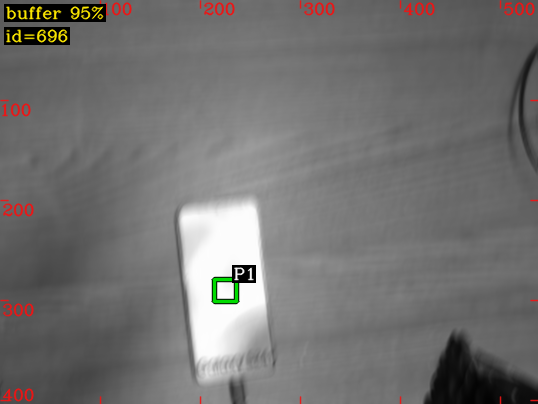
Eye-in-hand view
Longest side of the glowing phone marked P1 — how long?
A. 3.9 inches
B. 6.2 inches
B
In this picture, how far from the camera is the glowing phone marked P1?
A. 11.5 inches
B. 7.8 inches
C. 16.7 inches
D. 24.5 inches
C
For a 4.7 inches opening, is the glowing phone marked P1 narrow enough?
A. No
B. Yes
B
